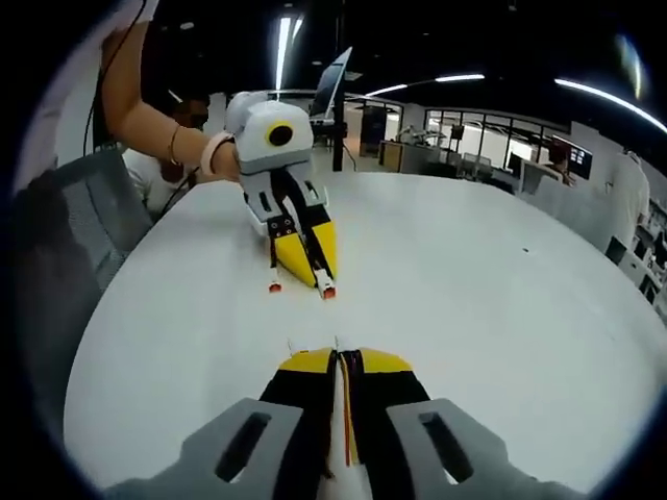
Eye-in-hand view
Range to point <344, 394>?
It's about 10.7 cm away.
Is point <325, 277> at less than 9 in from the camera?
Yep
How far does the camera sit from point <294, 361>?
It's roughly 9.2 cm from the lens.
